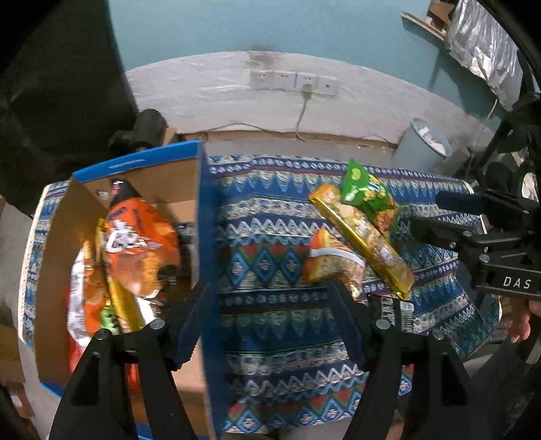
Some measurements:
please estimate depth for the spot at [311, 89]
(A) 66.3 cm
(B) 30.8 cm
-> (A)
What's the z-distance of the spot at [261, 98] from the camera?
(A) 588.6 cm
(B) 70.2 cm
(C) 142.6 cm
(D) 289.7 cm
-> (B)
What distance is the spot at [308, 361] from the camera at?
(A) 41.2 cm
(B) 57.9 cm
(C) 29.3 cm
(D) 20.8 cm
-> (D)
